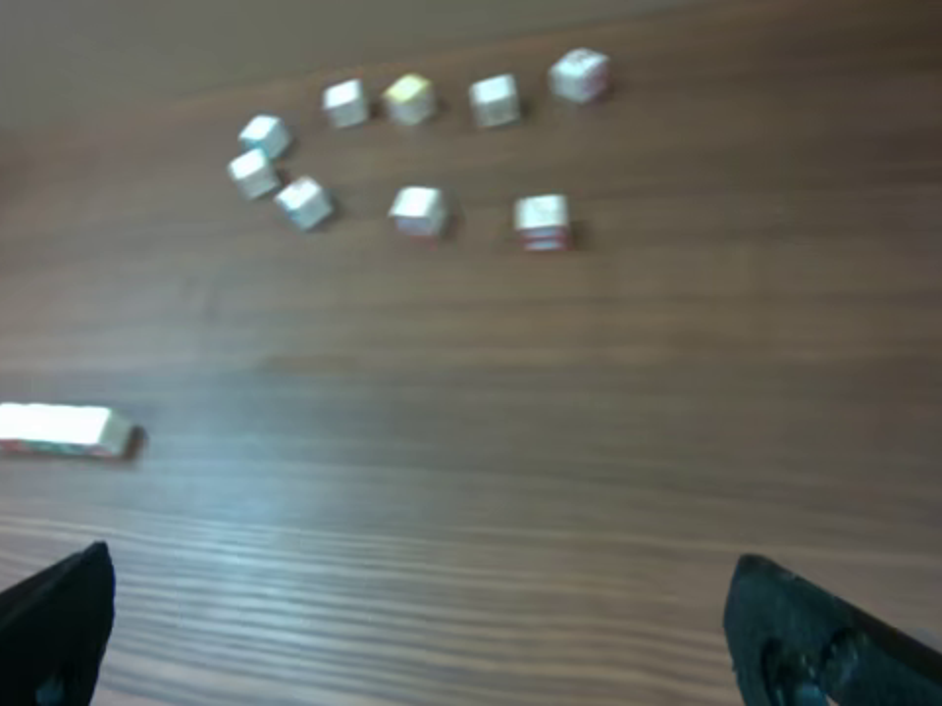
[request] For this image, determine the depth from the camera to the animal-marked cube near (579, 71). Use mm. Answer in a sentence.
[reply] The animal-marked cube near (579, 71) sits 545 mm from the camera.
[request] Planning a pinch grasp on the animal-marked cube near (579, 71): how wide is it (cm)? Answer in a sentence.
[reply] Measured across, the animal-marked cube near (579, 71) comes to 5.2 cm.
